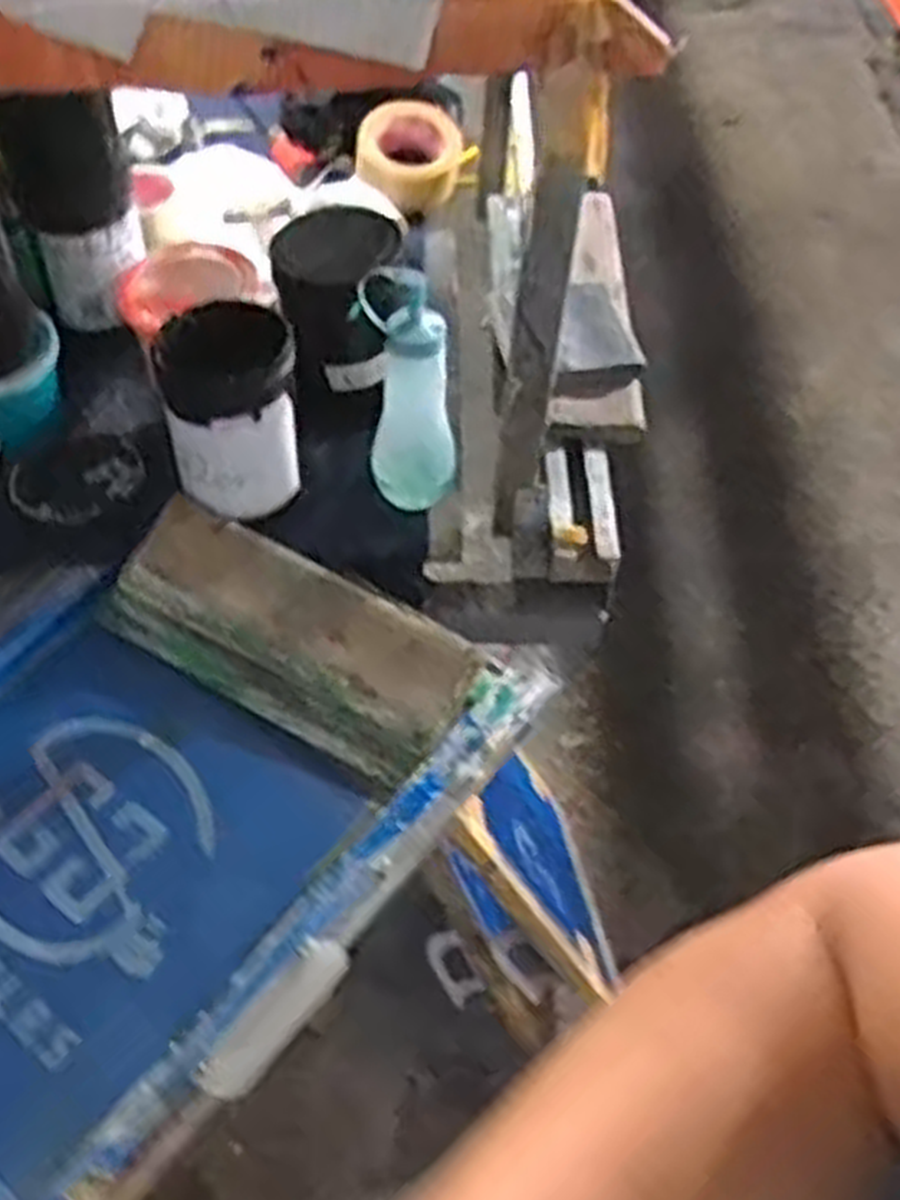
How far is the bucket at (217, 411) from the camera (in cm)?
89.7
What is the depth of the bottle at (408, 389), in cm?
87.5
